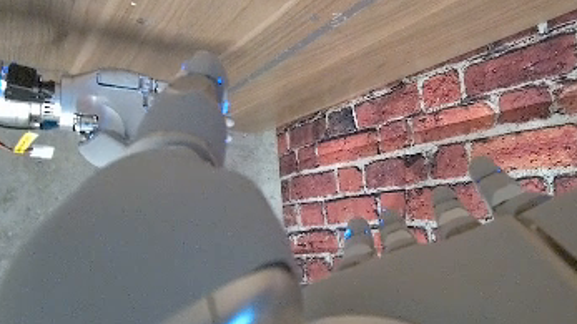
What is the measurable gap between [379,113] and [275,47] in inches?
12.10

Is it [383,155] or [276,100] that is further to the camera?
[276,100]

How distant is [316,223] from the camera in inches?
39.17

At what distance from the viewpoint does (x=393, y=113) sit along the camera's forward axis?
78.3 cm

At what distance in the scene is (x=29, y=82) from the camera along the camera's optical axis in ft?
1.60

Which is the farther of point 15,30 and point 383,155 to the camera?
point 383,155

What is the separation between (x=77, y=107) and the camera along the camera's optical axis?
499 mm

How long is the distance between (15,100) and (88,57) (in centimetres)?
20.6

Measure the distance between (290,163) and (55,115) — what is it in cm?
65.6

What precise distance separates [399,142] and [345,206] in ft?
0.73

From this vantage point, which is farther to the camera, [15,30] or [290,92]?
[290,92]

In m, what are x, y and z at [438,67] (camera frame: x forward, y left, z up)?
(0.679, -0.294, 0.170)

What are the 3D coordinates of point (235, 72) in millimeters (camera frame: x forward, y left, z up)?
(718, 92, 155)

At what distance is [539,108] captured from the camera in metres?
0.52

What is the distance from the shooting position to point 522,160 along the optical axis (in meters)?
0.54

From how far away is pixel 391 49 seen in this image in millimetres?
620

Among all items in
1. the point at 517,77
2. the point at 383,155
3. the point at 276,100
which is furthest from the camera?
the point at 276,100

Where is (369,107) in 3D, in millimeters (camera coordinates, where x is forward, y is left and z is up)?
(837, -194, 117)

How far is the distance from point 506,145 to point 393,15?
0.28 m

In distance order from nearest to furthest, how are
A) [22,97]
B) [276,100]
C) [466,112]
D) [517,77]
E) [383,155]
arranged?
[22,97], [517,77], [466,112], [383,155], [276,100]

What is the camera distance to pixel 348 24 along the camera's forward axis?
1.769ft

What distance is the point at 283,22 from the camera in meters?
0.54

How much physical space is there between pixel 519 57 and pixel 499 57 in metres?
0.03
